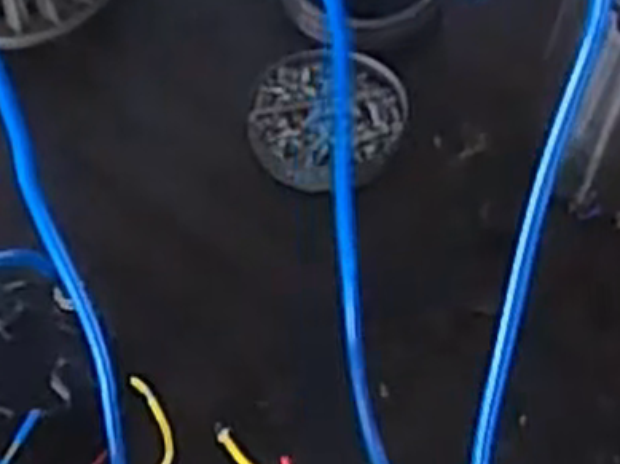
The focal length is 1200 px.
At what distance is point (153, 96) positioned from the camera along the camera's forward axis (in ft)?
2.87

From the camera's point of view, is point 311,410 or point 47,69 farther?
point 47,69

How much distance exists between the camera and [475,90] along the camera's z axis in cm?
86.2

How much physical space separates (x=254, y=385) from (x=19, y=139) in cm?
27.8

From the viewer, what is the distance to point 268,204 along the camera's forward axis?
81.2 cm

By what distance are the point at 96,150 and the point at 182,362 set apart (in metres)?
0.18

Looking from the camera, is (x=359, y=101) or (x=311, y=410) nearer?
(x=311, y=410)

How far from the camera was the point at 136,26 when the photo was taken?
906 millimetres

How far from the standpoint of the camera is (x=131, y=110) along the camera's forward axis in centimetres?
87.0

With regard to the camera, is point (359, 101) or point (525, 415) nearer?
point (525, 415)

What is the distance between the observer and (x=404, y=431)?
0.72 m

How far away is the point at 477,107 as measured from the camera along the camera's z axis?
2.802 ft

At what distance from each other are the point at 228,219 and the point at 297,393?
14.4 cm

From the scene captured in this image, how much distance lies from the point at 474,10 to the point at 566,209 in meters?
0.16

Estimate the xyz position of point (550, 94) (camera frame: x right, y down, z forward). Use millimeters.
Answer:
(161, -90, 834)

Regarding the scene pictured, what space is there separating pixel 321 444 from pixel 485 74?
11.95 inches

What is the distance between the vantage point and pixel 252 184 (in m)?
0.82

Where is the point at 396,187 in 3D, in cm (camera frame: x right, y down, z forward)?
(5.8, -3.0, 83.3)

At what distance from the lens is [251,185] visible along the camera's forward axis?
82.1 cm

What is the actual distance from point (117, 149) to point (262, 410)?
23.6cm

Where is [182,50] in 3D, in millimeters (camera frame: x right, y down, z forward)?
(-93, -131, 889)
